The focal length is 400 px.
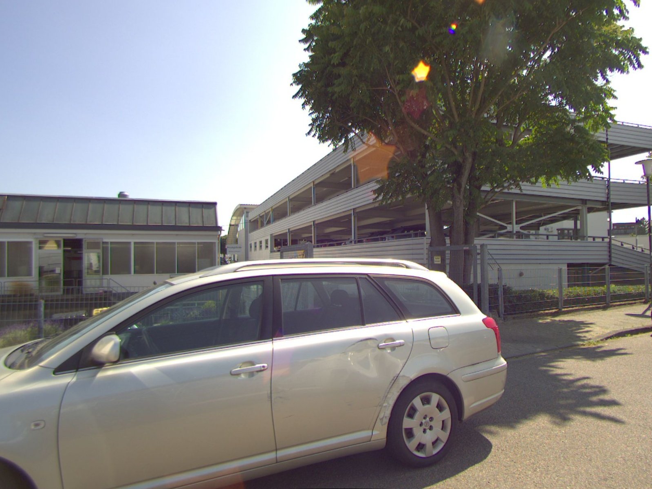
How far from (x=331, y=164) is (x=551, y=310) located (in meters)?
19.7

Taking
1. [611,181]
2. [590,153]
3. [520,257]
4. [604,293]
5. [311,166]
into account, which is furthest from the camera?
[311,166]

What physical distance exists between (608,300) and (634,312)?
6.61 ft

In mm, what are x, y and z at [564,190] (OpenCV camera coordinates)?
(11854, -2596, 19491)

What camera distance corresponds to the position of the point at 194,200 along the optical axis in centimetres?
2813

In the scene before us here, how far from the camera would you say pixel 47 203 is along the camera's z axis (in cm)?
2481

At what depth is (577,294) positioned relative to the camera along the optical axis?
1194cm

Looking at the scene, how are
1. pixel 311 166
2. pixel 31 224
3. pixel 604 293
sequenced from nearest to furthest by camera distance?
pixel 604 293
pixel 31 224
pixel 311 166

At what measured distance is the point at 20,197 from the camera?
24.6 meters

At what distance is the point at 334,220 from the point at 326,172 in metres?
4.07

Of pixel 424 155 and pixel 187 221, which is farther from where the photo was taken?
pixel 187 221

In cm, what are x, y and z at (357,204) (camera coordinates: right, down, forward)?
(191, -226, 2378)

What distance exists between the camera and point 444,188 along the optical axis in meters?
11.5

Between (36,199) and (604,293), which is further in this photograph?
(36,199)

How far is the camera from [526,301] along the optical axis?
35.2 ft

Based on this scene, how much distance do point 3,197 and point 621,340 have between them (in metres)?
29.8

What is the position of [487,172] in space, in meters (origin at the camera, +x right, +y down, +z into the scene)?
(4.78, -2.06, 11.72)

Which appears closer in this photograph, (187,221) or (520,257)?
(520,257)

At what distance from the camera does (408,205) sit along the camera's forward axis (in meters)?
25.0

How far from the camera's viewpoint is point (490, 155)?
11.2 m

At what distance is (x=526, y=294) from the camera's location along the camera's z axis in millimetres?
10728

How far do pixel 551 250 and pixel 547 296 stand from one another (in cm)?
930

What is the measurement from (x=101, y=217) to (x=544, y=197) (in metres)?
25.0
